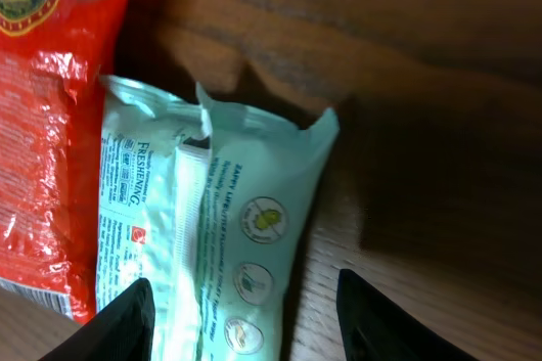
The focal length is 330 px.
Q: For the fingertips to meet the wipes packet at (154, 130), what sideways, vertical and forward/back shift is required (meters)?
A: Left by 0.03 m, up by 0.04 m, forward by 0.03 m
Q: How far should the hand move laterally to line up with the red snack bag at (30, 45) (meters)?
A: Left by 0.06 m
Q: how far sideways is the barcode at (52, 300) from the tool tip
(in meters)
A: Left by 0.07 m
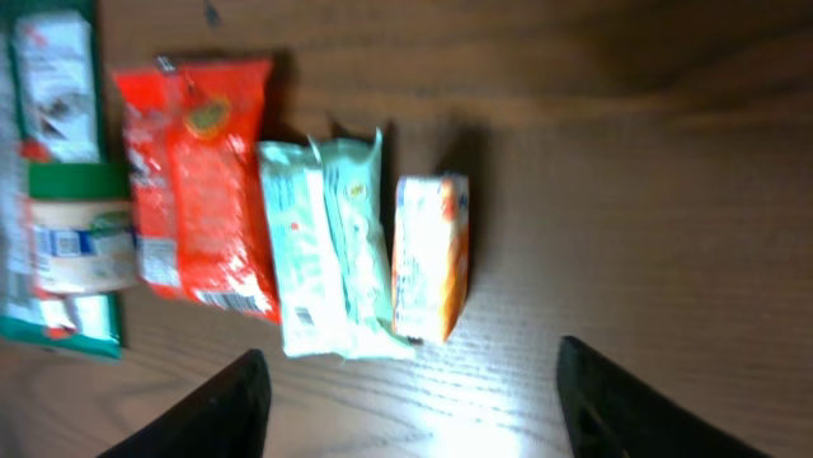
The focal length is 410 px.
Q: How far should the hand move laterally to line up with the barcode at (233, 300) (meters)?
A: Left by 0.11 m
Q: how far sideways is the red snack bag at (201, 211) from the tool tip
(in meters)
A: Left by 0.12 m
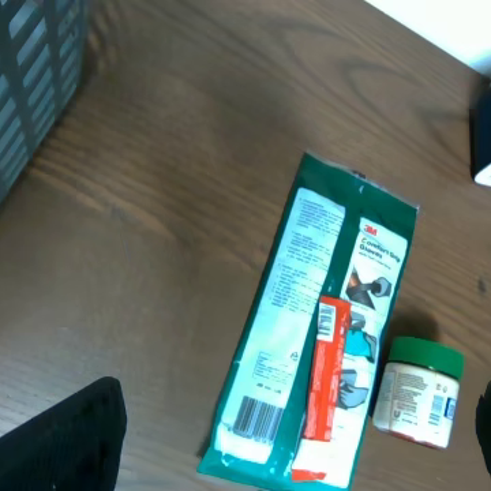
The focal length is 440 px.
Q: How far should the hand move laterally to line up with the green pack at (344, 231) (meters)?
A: Right by 0.04 m
